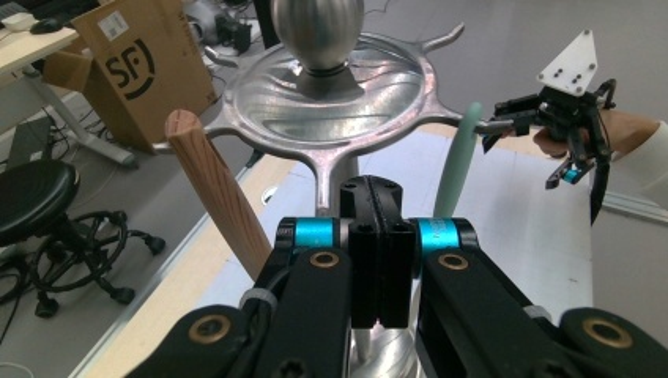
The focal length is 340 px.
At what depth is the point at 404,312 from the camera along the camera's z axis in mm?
90

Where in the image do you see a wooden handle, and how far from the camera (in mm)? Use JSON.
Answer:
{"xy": [216, 196], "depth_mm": 138}

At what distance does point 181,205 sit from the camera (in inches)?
57.55

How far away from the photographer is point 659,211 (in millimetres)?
1218

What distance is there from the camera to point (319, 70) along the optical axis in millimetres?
129

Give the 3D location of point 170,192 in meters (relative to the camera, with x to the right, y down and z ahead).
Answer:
(-0.721, 0.023, 1.515)

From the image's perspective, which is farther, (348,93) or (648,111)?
(648,111)

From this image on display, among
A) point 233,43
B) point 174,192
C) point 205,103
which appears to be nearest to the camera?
point 174,192

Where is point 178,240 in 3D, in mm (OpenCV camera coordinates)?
(-608, 207, 1342)

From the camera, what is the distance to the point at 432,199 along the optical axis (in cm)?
57.9

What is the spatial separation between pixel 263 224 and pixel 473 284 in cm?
53.2

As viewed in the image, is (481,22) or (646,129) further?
(481,22)

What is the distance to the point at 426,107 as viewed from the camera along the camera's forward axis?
119 mm

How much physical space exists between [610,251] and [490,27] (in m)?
1.649

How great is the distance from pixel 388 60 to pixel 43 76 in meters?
1.832

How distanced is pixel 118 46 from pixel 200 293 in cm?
132.4

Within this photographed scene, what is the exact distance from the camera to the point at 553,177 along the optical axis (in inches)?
16.07

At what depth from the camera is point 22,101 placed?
1491 millimetres

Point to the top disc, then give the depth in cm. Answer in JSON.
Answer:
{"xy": [331, 101], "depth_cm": 12.4}

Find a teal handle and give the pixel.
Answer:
[457, 158]
